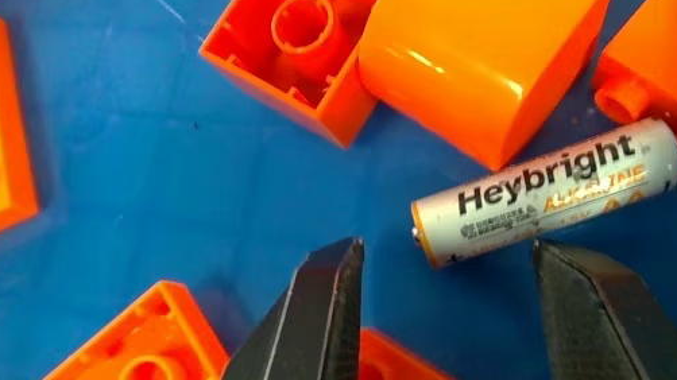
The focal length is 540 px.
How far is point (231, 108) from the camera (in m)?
0.134
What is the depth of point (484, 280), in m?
0.110
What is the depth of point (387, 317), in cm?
11.2
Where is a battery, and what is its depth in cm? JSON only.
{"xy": [549, 193], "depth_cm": 9.9}
